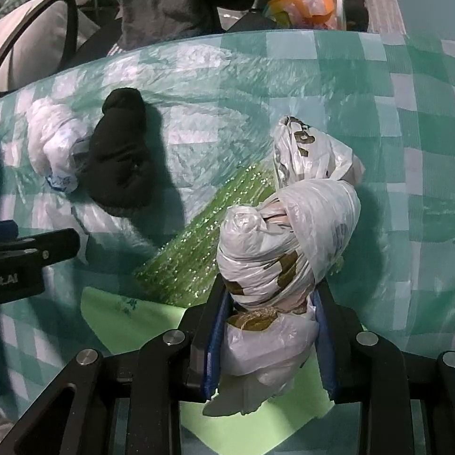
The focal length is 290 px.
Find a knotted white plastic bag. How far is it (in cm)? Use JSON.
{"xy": [305, 151], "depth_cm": 12.1}
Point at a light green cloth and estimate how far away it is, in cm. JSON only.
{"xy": [123, 324], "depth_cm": 16.7}
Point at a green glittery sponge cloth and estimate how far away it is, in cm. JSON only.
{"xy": [179, 277], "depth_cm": 15.9}
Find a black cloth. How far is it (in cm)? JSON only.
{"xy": [118, 175], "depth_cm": 14.6}
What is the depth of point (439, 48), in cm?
17.7
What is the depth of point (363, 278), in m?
0.16
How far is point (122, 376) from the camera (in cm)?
6.5
